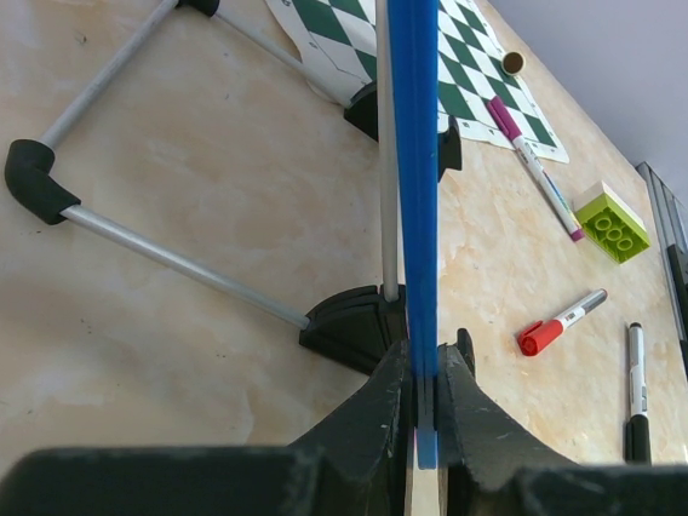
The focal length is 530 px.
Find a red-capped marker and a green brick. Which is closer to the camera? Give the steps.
Red-capped marker: at (544, 332), depth ≈ 30.0 cm
Green brick: at (612, 224), depth ≈ 45.6 cm
Depths: 30.0 < 45.6
Answer: red-capped marker
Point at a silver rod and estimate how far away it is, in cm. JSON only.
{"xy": [80, 217], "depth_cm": 15.8}
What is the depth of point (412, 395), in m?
0.119
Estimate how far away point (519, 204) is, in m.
0.391
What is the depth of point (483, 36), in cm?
55.0
